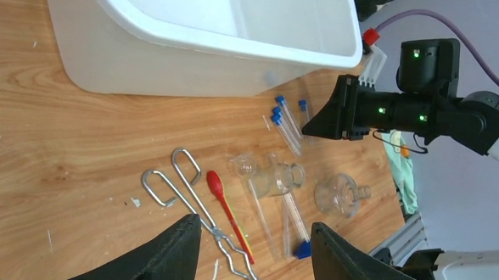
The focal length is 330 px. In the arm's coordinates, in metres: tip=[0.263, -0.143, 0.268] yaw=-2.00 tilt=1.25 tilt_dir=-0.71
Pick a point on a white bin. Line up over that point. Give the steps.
White bin: at (160, 35)
Going straight down, the gripper lands at: (95, 247)
Offset right in the image ≈ -0.025 m (measured in the arm's xy plane; from this camera angle, the point appears right of the landing spot)
Offset up in the image ≈ 0.135 m
Image right, in the arm's axes = (cos(yaw), sin(yaw)) = (cos(-2.00), sin(-2.00)) = (-0.416, -0.909)
Image up, in the arm's axes = (-sin(yaw), cos(yaw)) = (0.909, -0.416)
Move = offset right · image right + offset up · image up = -0.025 · (-0.416, -0.909) + 0.135 · (0.909, -0.416) = (0.133, -0.033) m
Goal = tip + move = (0.263, -0.143) + (0.133, -0.033) = (0.396, -0.176) m
Distance to move = √(0.133² + (-0.033)²) = 0.137 m
Lined up already (within 0.02 m)? 0.137 ≥ 0.02, so no
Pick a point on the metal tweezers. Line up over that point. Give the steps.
Metal tweezers: at (211, 227)
Going straight down, the gripper lands at: (95, 247)
Offset right in the image ≈ 0.140 m
Offset up in the image ≈ 0.035 m
Image right, in the arm's axes = (cos(yaw), sin(yaw)) = (cos(-2.00), sin(-2.00)) = (-0.416, -0.909)
Image up, in the arm's axes = (-sin(yaw), cos(yaw)) = (0.909, -0.416)
Move = offset right · image right + offset up · image up = 0.140 · (-0.416, -0.909) + 0.035 · (0.909, -0.416) = (-0.026, -0.142) m
Goal = tip + move = (0.263, -0.143) + (-0.026, -0.142) = (0.237, -0.285) m
Distance to move = √((-0.026)² + (-0.142)²) = 0.144 m
Lined up already (within 0.02 m)? 0.144 ≥ 0.02, so no
